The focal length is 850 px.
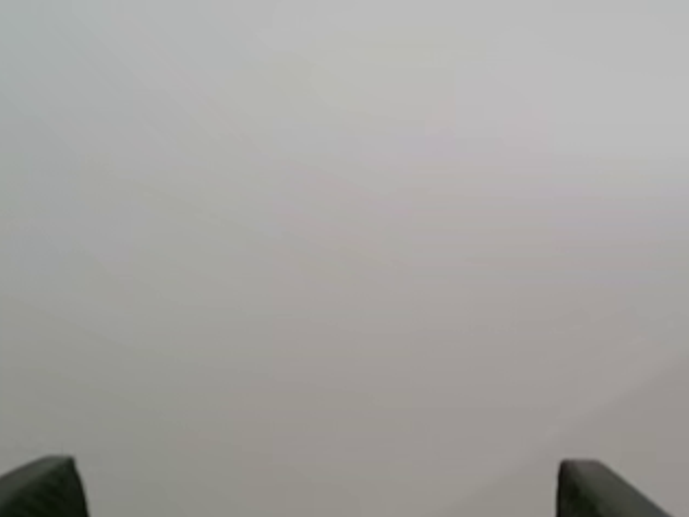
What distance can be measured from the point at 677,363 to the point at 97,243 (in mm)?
302

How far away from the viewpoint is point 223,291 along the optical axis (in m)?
0.39

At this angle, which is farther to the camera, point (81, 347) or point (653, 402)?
point (653, 402)

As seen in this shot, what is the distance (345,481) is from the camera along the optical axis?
412 mm

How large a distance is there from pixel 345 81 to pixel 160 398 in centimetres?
16.9

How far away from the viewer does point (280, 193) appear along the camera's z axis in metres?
0.40

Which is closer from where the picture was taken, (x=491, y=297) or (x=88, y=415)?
(x=88, y=415)

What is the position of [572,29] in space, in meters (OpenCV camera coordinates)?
(0.116, -0.116, 0.421)

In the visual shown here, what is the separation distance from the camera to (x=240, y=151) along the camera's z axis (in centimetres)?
39.2

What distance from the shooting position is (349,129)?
0.40m

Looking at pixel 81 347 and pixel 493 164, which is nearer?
pixel 81 347

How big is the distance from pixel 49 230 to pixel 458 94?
198 millimetres

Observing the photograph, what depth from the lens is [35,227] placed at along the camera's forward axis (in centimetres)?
37.6

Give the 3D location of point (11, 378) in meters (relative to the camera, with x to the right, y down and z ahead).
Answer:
(-0.144, 0.052, 0.379)

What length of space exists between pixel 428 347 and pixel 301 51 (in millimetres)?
154

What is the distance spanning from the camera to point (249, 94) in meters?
0.39

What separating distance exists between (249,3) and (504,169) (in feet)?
0.47

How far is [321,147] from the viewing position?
0.40 m

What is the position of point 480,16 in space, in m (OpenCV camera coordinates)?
(0.067, -0.118, 0.410)

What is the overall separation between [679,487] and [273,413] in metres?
0.23

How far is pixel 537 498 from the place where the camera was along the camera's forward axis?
43.2cm
